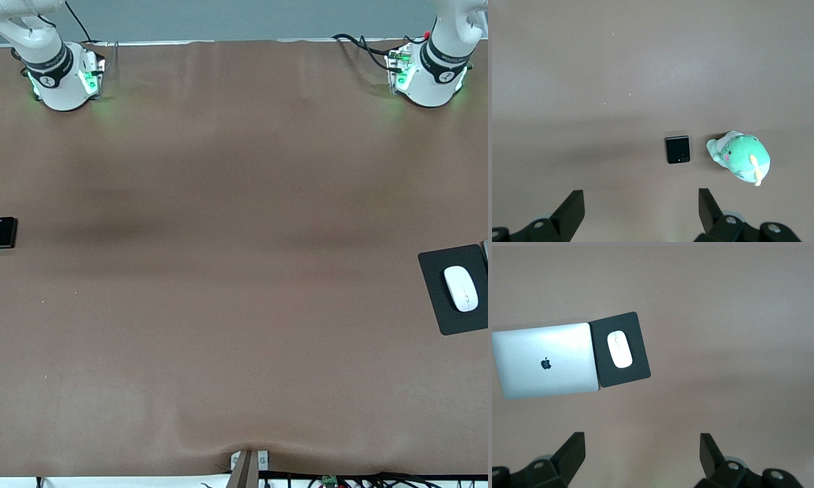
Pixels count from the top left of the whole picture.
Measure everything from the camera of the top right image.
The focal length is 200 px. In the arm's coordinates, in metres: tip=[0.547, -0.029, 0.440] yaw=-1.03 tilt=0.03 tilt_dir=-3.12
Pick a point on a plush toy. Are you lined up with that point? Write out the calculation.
Plush toy: at (741, 157)
Where the gripper would land: (651, 120)
Error right in the image ≈ 0.207 m
Error up in the image ≈ -0.061 m
Image right, in the arm's axes = (cos(yaw), sin(yaw)) = (cos(-1.03), sin(-1.03)) = (0.515, -0.857)
Image up, in the arm's axes = (-sin(yaw), cos(yaw)) = (0.857, 0.515)
Move = error right × image right + error up × image up = 0.207 × (0.515, -0.857) + (-0.061) × (0.857, 0.515) = (0.054, -0.209) m
Goal = tip + move = (0.547, -0.029) + (0.054, -0.209) = (0.601, -0.238) m
Length of the move = √(0.054² + (-0.209)²) = 0.216 m
Lined up (within 0.02 m)? 0.216 ≥ 0.02, so no
